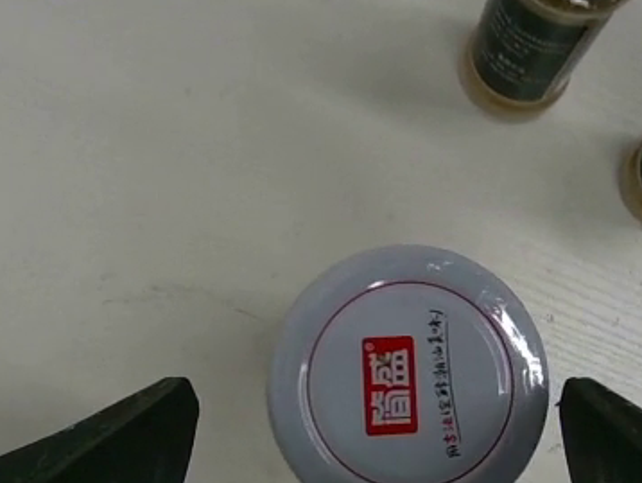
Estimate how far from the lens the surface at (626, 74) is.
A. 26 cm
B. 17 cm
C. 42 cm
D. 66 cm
A

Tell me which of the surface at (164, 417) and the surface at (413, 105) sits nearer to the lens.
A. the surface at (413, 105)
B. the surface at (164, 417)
B

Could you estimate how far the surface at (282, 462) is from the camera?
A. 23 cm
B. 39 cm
A

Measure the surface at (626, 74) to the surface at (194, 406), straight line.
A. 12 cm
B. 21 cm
B

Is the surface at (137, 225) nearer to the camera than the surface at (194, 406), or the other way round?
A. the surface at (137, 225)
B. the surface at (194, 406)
B

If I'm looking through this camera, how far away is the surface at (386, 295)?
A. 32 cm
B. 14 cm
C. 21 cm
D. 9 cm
B

